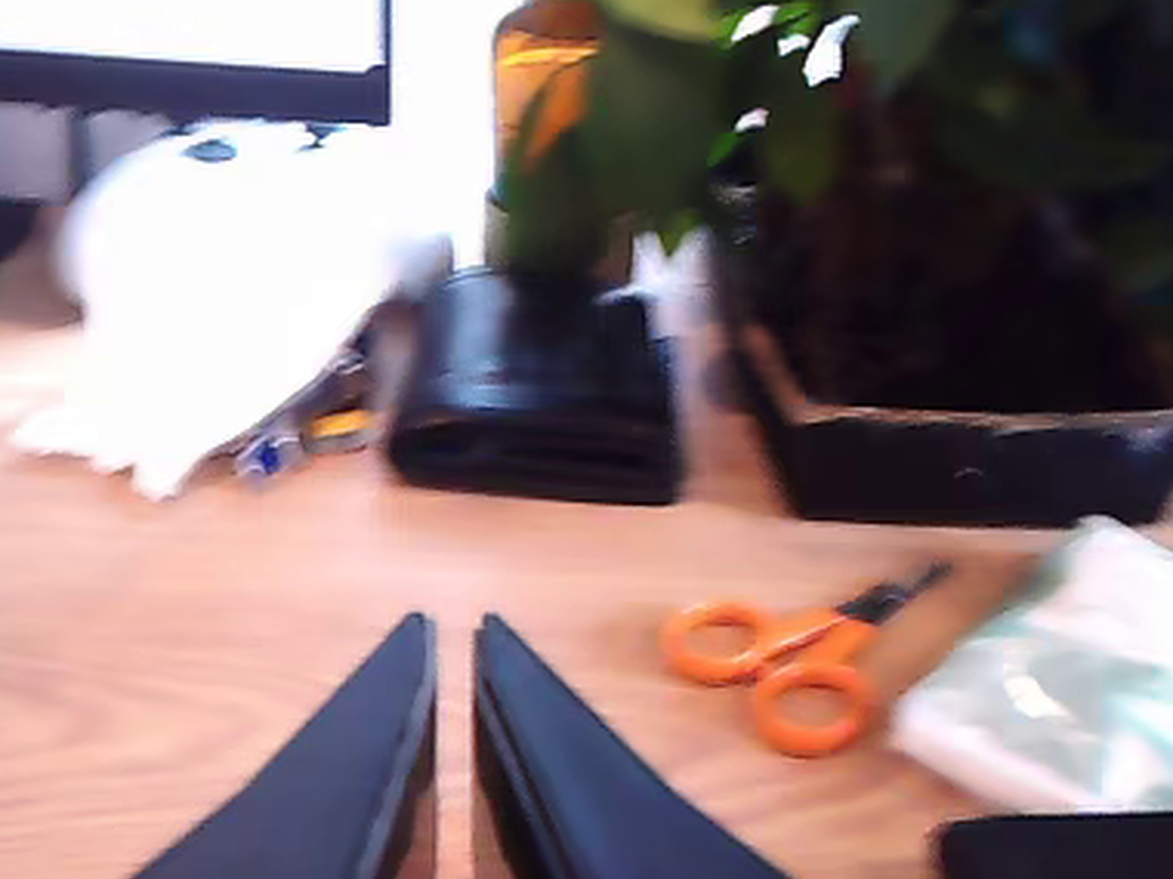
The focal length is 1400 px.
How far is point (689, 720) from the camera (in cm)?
36.2
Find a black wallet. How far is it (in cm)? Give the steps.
Position in the image: (538, 393)
Edge pixels: (413, 374), (671, 399)
Size in pixels = sqrt((671 - 413)**2 + (399 - 374)**2) = 259 px
Actual size ~ 8.5 cm
Distance from the camera = focal length * actual size / size in pixels = 1400 * 8.5 / 259 = 45.9 cm
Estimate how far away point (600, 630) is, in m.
0.392
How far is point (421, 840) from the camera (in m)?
0.111
